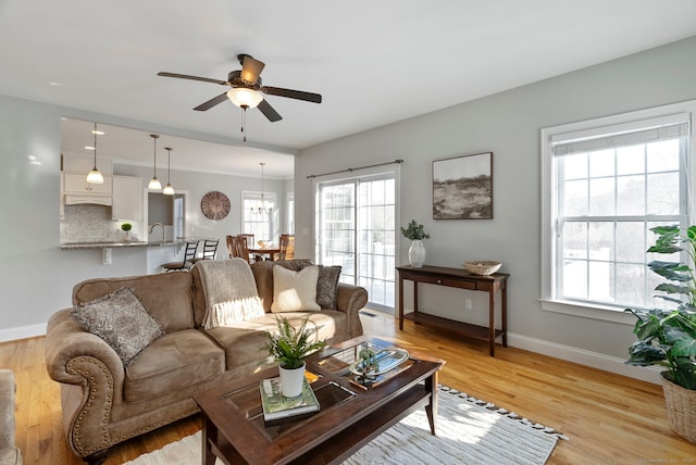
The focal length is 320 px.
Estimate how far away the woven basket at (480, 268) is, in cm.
328.9
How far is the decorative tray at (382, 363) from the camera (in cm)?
191.6
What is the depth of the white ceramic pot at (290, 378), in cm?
146.3
